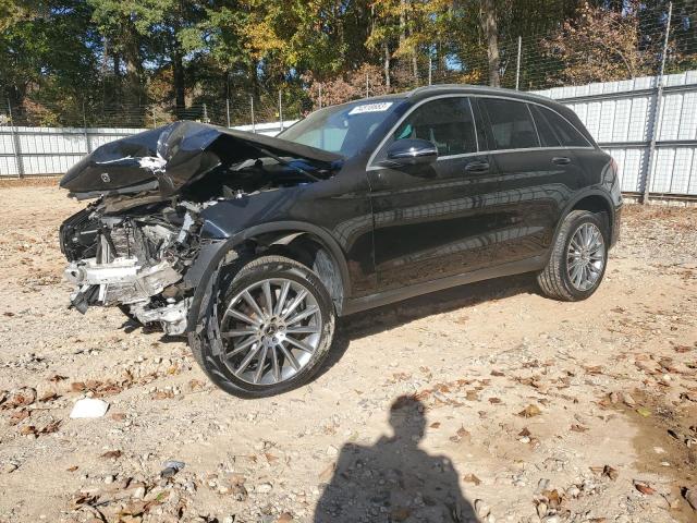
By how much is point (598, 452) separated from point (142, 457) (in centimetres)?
242

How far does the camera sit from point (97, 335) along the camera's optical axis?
14.9 ft

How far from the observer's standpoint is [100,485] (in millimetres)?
2557

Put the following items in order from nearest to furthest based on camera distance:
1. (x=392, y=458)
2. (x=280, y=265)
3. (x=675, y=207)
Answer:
(x=392, y=458), (x=280, y=265), (x=675, y=207)

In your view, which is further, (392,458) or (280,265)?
(280,265)

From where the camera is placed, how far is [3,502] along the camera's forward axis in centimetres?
243

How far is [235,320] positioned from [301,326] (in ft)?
1.43

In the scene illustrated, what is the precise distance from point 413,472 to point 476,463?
13.3 inches

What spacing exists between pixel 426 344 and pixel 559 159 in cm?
219

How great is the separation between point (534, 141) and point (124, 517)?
14.1 feet

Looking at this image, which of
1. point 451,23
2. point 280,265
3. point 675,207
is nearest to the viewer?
point 280,265

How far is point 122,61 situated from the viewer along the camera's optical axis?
1371 inches

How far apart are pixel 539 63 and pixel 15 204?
48.2 ft

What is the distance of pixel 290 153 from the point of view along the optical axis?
3.45m

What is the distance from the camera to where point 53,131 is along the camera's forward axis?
23.6 m

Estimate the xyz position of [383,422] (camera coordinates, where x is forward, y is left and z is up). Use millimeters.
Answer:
(3131, -211, -959)

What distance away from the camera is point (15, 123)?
899 inches

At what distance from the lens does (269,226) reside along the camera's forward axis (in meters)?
3.27

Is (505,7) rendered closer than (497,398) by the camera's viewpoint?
No

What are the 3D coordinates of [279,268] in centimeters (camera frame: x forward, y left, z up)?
(332, 44, -4)

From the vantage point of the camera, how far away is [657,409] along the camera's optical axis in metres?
3.22

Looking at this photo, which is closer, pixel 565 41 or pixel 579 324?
pixel 579 324

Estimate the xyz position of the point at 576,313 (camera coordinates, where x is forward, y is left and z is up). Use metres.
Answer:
(4.97, -2.16, -0.49)
